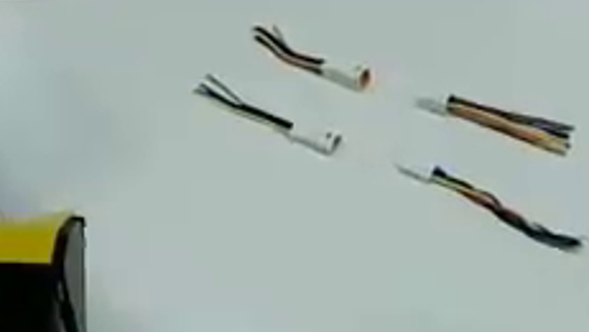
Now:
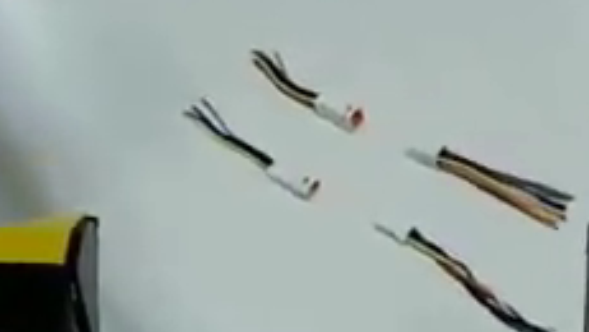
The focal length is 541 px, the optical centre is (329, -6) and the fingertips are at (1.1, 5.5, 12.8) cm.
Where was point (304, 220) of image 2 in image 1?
[327, 172]
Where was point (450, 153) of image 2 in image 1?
[458, 100]
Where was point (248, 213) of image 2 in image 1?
[269, 171]
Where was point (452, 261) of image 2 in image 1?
[478, 192]
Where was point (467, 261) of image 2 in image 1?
[493, 191]
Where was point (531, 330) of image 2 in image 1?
[559, 241]
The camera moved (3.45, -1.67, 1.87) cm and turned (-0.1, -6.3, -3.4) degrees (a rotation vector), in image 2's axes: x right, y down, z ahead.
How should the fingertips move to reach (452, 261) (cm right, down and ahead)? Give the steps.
Same point in image 1: (478, 192)
Lens distortion: large, but it mostly cancels out here
Corrected for the turn = (478, 192) rotated by (0.1, 6.3, 3.4) degrees = (531, 209)
Shift in x = 531 - 452 = 79 px
Pixels from centre = 531 - 329 = 202 px
Depth = (focal length * move right - pixels from centre * move ahead) / shift = (541 * 3.45 - 202 * 1.87) / 79 = (1866.45 - 377.74) / 79 = 1488.71 / 79 = 18.8 cm
Right of the camera ≈ 4.8 cm
Down from the camera ≈ 10.3 cm
From the fingertips = (right, down, depth) - fingertips = (4.8, 10.3, 18.8) - (1.1, 5.5, 12.8) = (3.7, 4.8, 6.0) cm
Would the fingertips close on that exact spot? no
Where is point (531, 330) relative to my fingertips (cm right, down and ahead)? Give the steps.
Same point in image 1: (559, 241)
Lens distortion: large, but it mostly cancels out here
Corrected for the turn = (559, 241) rotated by (0.1, 6.3, 3.4) degrees = (616, 269)
Shift in x = 616 - 531 = 85 px
Pixels from centre = 616 - 329 = 287 px
Depth = (focal length * move right - pixels from centre * move ahead) / shift = (541 * 3.45 - 287 * 1.87) / 85 = (1866.45 - 536.69) / 85 = 1329.76 / 85 = 15.6 cm
Right of the camera ≈ 7.2 cm
Down from the camera ≈ 12.0 cm
From the fingertips = (right, down, depth) - fingertips = (7.2, 12.0, 15.6) - (1.1, 5.5, 12.8) = (6.1, 6.5, 2.8) cm
Would the fingertips close on that exact spot? no
